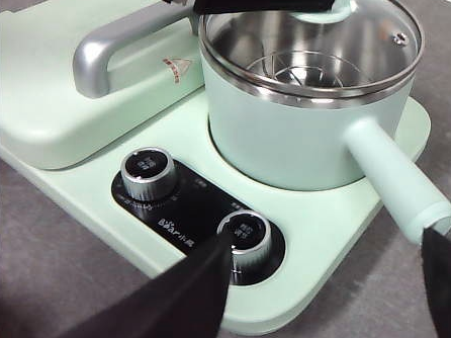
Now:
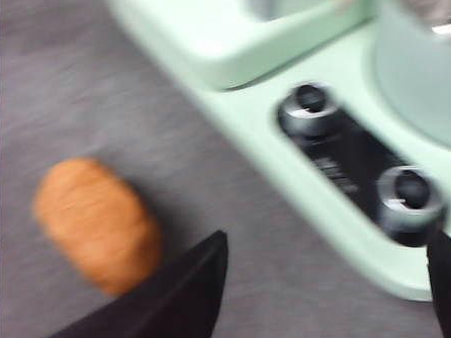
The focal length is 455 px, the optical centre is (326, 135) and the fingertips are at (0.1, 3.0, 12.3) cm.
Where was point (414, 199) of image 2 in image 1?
[249, 241]
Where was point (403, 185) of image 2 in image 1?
[239, 230]
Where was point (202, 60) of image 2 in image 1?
[23, 145]
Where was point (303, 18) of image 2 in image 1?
[136, 90]
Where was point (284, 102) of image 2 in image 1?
[122, 172]
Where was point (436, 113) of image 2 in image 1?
[262, 159]
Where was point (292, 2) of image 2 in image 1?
[125, 76]
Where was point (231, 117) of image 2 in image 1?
[70, 194]
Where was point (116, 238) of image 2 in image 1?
out of view
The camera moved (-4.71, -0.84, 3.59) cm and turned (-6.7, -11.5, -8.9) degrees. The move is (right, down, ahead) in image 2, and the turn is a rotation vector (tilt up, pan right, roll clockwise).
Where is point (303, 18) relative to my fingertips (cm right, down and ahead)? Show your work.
Same point in image 1: (136, 90)
Lens distortion: small
With the camera's turn undone = (136, 90) rotated by (6.7, 11.5, 8.9) degrees = (246, 19)
Parallax in x = 246 - 303 = -57 px
Pixels from centre = 246 - 326 = -80 px
Depth = (focal length · move right - pixels from centre · move ahead) / parallax = (455 · (-4.71) - (-80) · 3.59) / (-57) = (-2143.05 - (-287.2)) / (-57) = -1855.85 / (-57) = 32.6 cm
Right of the camera = (x - centre x) · depth / focal length = (303 - 326) · 32.6 / 455 = -1.6 cm
Down from the camera = (y - centre y) · depth / focal length = (18 - 135) · 32.6 / 455 = -8.4 cm
Offset = (right, down, depth) - fingertips = (-1.6, -8.4, 32.6) - (0.1, 3.0, 12.3) = (-1.7, -11.4, 20.3) cm
Would the fingertips close on that exact spot? no
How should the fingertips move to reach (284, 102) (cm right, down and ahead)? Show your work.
Same point in image 1: (122, 172)
Lens distortion: small
With the camera's turn undone = (122, 172) rotated by (6.7, 11.5, 8.9) degrees = (224, 95)
Parallax in x = 224 - 284 = -60 px
Pixels from centre = 224 - 326 = -102 px
Depth = (focal length · move right - pixels from centre · move ahead) / parallax = (455 · (-4.71) - (-102) · 3.59) / (-60) = (-2143.05 - (-366.18)) / (-60) = -1776.87 / (-60) = 29.6 cm
Right of the camera = (x - centre x) · depth / focal length = (284 - 326) · 29.6 / 455 = -2.7 cm
Down from the camera = (y - centre y) · depth / focal length = (102 - 135) · 29.6 / 455 = -2.1 cm
Offset = (right, down, depth) - fingertips = (-2.7, -2.1, 29.6) - (0.1, 3.0, 12.3) = (-2.8, -5.1, 17.3) cm
Would the fingertips close on that exact spot? no
